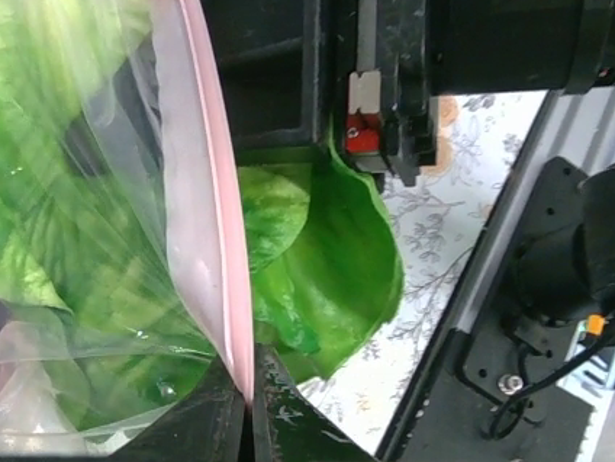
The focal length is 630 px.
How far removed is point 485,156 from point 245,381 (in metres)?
0.416

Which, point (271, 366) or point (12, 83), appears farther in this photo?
point (12, 83)

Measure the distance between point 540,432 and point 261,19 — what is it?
0.373 m

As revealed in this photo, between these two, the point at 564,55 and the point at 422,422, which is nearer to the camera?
the point at 564,55

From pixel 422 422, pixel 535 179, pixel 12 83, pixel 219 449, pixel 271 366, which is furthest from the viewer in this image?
pixel 535 179

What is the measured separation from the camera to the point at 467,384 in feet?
1.392

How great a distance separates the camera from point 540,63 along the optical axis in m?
0.161

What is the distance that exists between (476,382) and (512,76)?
300 mm

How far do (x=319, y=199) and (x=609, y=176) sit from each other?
0.256 metres

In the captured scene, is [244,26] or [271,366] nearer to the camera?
[271,366]

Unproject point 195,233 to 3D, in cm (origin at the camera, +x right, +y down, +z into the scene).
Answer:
(-2.3, 0.1, 12.5)

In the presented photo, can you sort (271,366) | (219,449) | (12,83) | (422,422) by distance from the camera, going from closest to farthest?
(219,449) < (271,366) < (12,83) < (422,422)

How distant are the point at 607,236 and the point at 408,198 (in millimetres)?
141

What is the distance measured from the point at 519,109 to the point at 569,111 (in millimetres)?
47

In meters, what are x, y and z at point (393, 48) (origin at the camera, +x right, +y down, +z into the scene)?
(0.018, -0.039, 0.141)

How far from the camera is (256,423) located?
95mm

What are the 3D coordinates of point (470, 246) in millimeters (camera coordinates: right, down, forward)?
(117, 12, 464)

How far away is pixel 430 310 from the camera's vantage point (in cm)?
43.7

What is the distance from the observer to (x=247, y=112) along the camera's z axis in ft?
0.523

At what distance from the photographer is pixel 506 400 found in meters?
0.427

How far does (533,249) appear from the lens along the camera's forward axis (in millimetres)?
448

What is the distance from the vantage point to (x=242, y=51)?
0.158 meters

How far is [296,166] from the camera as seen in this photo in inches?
6.33
